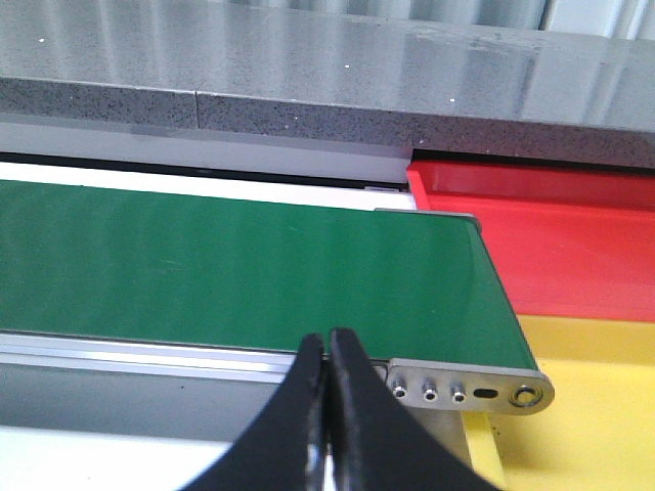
<question>Estimate the camera's range to the metal end bracket at [481, 387]. I need it in meters. Reply in plain English.</question>
<answer>Close to 0.242 meters.</answer>
<question>I'd like to know which is nearer the camera: the red tray at [553, 240] or the yellow tray at [604, 400]. Reply in plain English.</question>
<answer>The yellow tray sits closer.</answer>
<question>Tell me which of point [568, 182] and point [68, 225] is more distant from the lens. Reply in plain English.</question>
<answer>point [568, 182]</answer>
<question>Which is the closer of the two, point [592, 302] or point [257, 262]? Reply in plain English.</question>
<answer>It's point [257, 262].</answer>
<question>How far back from the lens is point [606, 407], in meters? Reply in plain English.</question>
<answer>Its depth is about 0.311 meters.</answer>
<question>In this picture, how far from the camera is point [46, 95], in meters? Reply in plain English.</question>
<answer>Approximately 0.501 meters.</answer>
<question>Less than 0.1 meters between the lens and point [425, 477]? Write 1 for yes and 0 for no.</question>
<answer>1</answer>
<question>What is the true 3D distance from the metal end bracket at [481, 387] to the red tray at [553, 240], in meters? Reply in plain English.</question>
<answer>Estimated: 0.285 meters.</answer>
